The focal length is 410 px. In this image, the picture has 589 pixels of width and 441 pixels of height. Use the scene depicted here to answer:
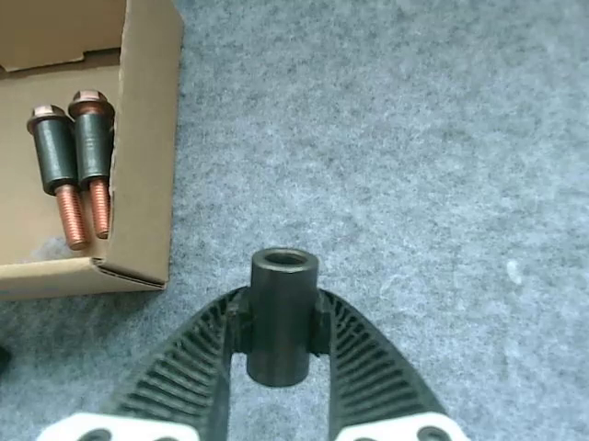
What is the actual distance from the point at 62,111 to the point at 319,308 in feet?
0.569

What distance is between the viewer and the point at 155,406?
8.0cm

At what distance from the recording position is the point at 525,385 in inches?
5.96

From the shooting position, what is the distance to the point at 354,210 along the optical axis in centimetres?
18.1

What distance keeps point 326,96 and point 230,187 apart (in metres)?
0.064

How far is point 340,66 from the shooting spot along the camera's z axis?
204 millimetres

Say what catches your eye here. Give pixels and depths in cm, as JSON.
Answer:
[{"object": "dark sleeve", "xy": [282, 277], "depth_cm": 10.9}, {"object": "box", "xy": [143, 165], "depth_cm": 17.2}]

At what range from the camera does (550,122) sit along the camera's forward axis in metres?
0.178

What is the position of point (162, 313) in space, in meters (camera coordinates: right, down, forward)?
(-0.063, 0.041, 0.183)

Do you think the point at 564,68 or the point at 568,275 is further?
the point at 564,68

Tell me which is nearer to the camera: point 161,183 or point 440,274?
point 440,274

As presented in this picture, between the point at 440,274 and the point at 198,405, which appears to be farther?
the point at 440,274

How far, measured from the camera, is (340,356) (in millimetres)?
96

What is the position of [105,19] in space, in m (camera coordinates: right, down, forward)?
(-0.100, -0.101, 0.209)

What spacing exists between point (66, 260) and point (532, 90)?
0.198 metres

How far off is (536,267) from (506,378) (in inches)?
1.71

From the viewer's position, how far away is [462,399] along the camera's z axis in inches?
6.05

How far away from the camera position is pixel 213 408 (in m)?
0.082
